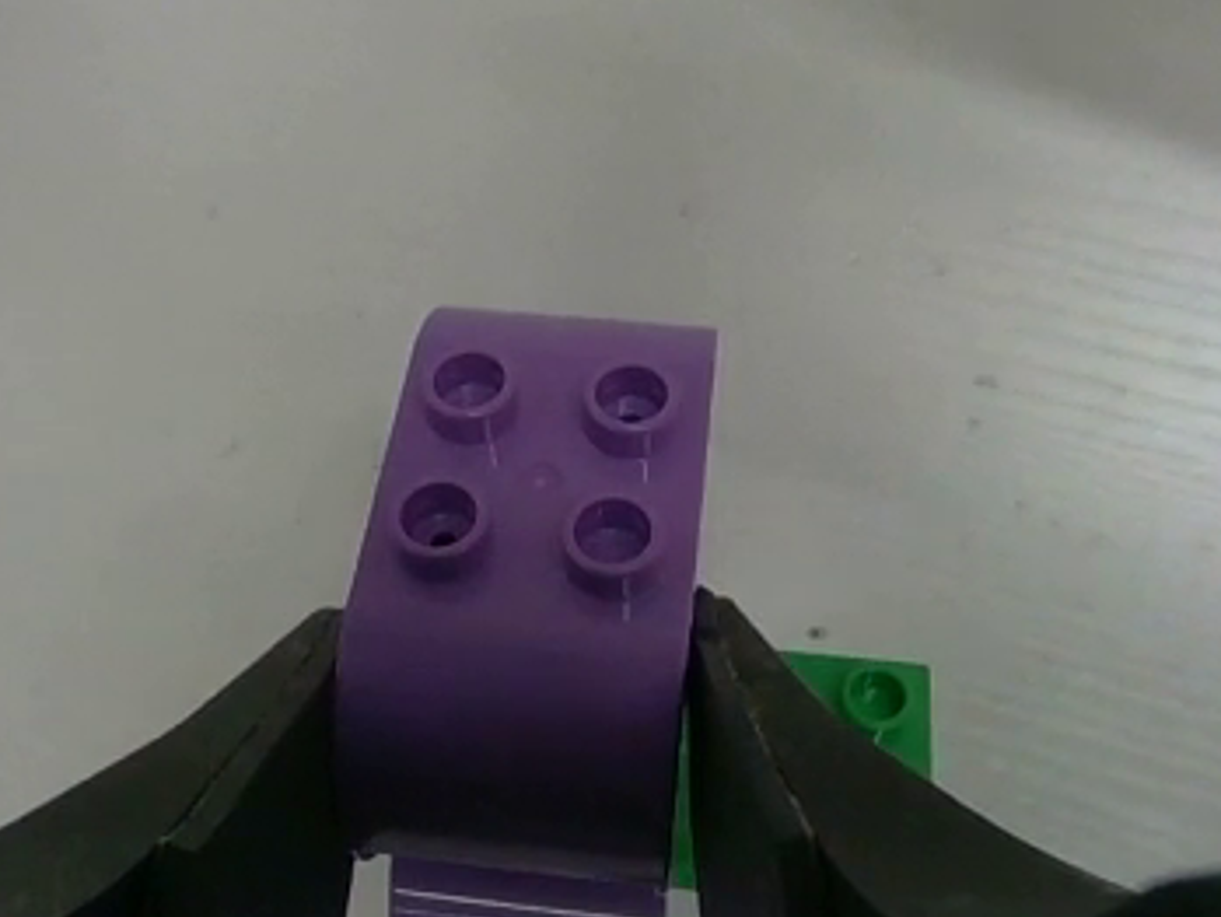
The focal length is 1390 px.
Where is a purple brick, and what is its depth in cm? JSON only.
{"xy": [516, 635], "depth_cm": 12.7}
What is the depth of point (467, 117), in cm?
24.9
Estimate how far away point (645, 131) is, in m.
0.24
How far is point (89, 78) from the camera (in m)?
0.27
